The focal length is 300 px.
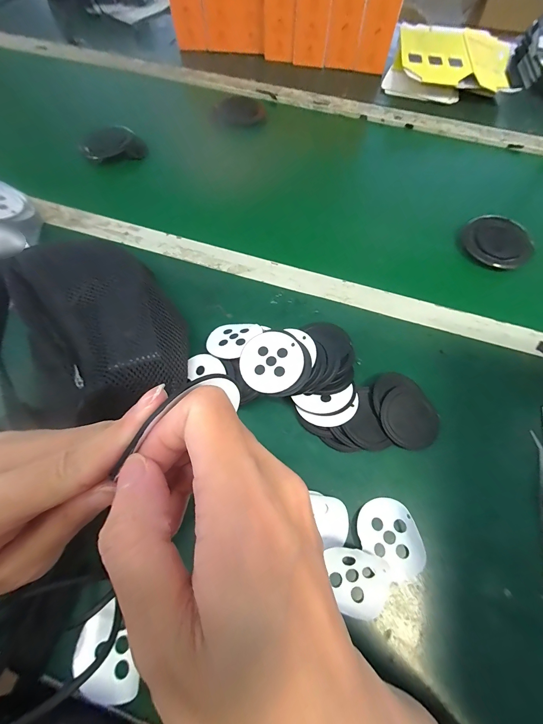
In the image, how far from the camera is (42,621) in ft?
0.718

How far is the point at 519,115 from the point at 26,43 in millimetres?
1040

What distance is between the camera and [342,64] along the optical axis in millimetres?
599

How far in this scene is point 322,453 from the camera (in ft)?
0.947

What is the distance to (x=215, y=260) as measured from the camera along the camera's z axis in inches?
15.31

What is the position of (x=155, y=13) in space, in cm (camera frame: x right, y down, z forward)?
(-27.5, -83.0, 70.6)

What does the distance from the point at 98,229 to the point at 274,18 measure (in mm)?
560

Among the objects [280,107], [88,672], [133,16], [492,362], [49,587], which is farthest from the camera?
[133,16]

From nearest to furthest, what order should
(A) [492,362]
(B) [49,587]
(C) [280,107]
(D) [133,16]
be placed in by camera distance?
(B) [49,587], (A) [492,362], (C) [280,107], (D) [133,16]

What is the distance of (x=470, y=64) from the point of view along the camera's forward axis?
1.861 ft

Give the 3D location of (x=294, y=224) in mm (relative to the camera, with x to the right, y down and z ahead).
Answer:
(58, -346, 746)

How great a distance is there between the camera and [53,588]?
0.723 ft

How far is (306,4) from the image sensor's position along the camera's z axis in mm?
544

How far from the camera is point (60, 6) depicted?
0.691 metres

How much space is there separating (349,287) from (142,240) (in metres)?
0.283

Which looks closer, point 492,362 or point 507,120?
point 492,362

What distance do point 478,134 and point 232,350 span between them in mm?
607

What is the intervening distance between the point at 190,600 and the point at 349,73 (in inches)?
33.72

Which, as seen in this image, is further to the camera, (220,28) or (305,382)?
(220,28)

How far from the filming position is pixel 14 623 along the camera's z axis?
212mm

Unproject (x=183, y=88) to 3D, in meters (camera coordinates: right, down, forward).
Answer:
(-0.173, -0.536, 0.582)

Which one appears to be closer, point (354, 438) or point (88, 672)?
point (88, 672)
